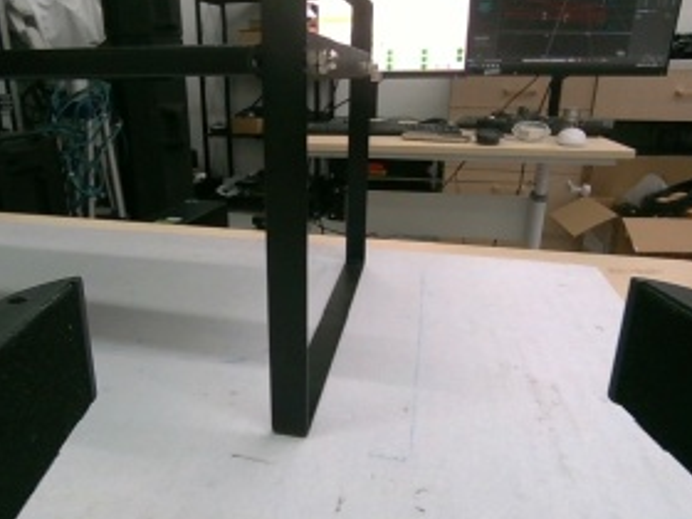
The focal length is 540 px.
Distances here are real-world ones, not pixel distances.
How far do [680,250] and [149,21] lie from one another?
216.0cm

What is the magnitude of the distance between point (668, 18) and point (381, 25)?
720mm

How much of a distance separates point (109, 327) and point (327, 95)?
299.6 centimetres

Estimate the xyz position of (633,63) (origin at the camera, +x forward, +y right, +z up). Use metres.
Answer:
(1.465, 0.748, 0.514)

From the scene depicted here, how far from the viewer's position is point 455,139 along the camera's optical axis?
4.476 feet

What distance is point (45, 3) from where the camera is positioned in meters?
2.43

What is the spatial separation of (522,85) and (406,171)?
59.6 cm

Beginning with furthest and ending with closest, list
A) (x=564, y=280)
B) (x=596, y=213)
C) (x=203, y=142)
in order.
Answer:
1. (x=203, y=142)
2. (x=596, y=213)
3. (x=564, y=280)

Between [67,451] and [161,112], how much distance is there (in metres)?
2.39

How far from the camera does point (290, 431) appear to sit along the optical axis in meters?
0.21

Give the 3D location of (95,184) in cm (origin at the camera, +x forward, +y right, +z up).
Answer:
(228.2, -110.7, 33.3)

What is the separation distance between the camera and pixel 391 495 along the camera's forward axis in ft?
0.61

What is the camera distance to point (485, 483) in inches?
7.66

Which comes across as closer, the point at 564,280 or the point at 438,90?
the point at 564,280

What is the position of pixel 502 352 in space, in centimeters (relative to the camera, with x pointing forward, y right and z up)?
(28.6, 8.1, -4.8)

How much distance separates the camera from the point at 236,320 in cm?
31.1

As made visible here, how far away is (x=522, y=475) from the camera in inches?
7.84

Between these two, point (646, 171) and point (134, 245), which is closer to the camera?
point (134, 245)

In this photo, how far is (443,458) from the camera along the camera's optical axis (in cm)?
20.5

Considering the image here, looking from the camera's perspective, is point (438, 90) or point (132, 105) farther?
point (438, 90)

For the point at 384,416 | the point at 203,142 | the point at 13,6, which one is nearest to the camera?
the point at 384,416

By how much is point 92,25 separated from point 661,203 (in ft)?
8.58

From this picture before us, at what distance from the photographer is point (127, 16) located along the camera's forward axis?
2218 mm
